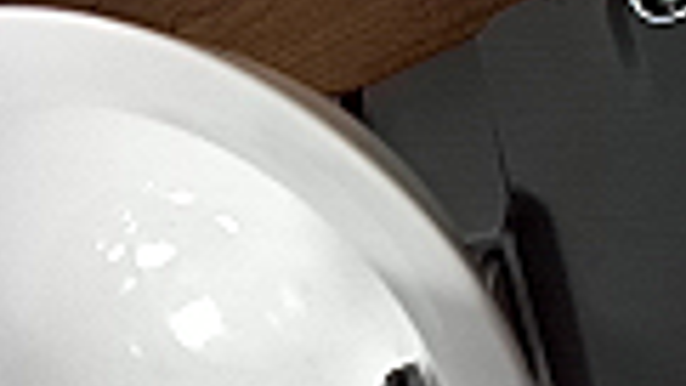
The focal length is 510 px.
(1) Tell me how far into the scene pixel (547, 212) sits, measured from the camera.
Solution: 448mm.
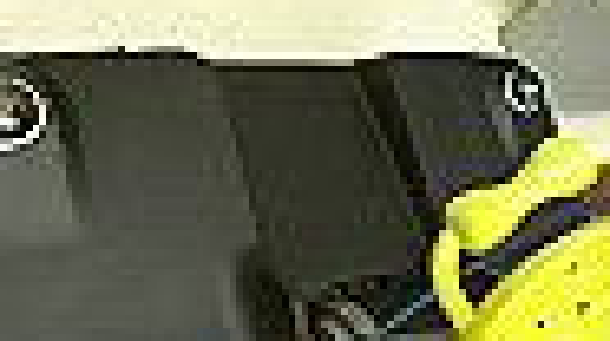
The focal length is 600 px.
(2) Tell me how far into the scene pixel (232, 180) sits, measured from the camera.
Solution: 491mm.
